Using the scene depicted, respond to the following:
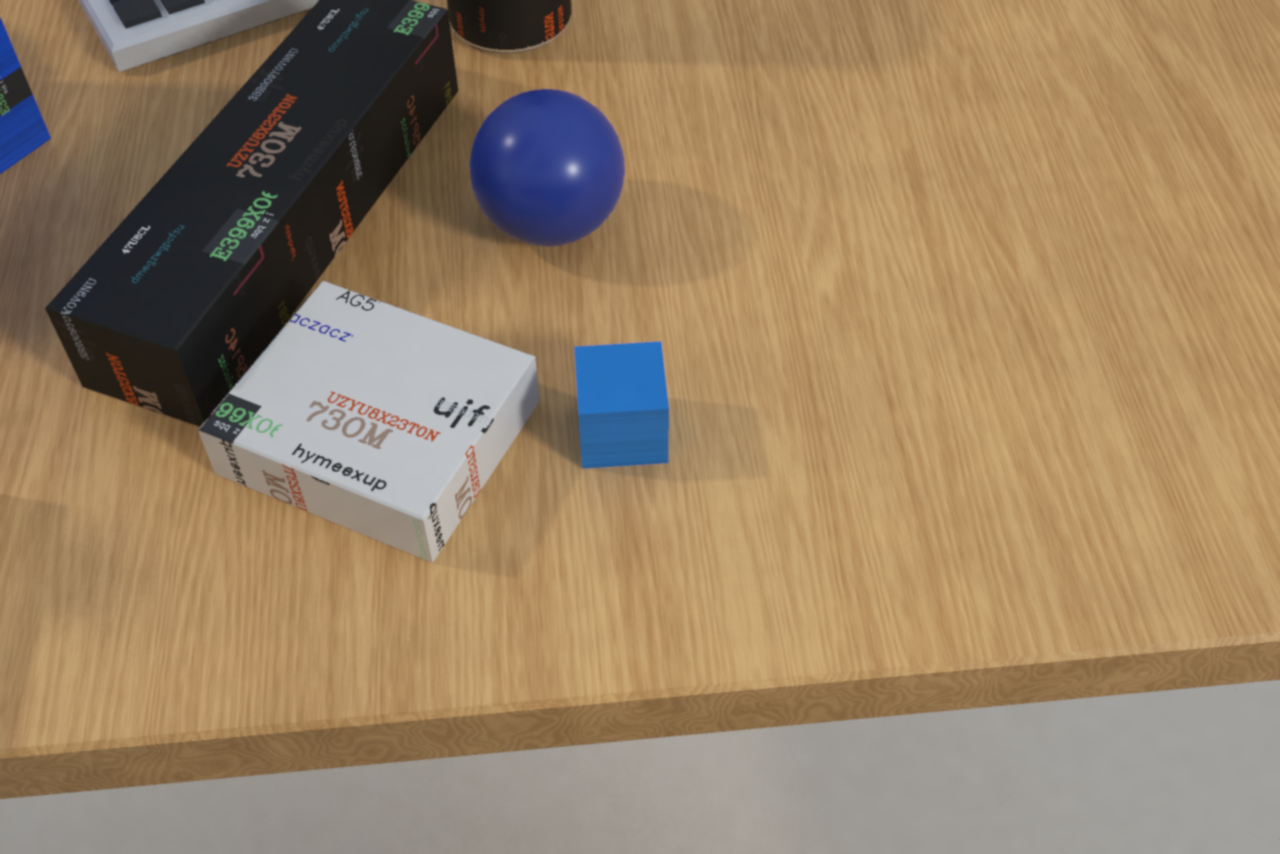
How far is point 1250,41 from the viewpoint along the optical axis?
623 mm

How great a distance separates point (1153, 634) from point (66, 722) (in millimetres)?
326

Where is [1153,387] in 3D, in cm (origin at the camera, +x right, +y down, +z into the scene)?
(17.8, -1.4, 50.4)

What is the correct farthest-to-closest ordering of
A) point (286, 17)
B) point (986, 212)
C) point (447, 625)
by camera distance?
point (286, 17), point (986, 212), point (447, 625)

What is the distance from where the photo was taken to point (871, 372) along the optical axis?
0.509m

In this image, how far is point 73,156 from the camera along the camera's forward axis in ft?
1.911

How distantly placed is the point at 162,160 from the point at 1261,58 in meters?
0.457

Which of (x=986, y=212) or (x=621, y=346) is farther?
(x=986, y=212)

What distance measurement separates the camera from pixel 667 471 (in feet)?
1.584

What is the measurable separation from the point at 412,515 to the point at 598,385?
7.3cm

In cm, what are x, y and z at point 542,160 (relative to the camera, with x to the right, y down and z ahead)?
(-3.4, -9.2, 50.5)

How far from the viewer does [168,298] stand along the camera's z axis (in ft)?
1.562

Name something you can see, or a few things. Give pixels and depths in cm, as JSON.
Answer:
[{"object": "cube", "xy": [622, 404], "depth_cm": 46.4}, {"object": "box", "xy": [256, 207], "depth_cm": 50.3}]

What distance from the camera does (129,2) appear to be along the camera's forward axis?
2.026 feet

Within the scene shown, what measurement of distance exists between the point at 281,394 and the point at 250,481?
3.0 cm

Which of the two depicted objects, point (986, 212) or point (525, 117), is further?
point (986, 212)

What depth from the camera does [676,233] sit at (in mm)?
553

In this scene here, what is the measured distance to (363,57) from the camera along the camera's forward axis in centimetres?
55.4
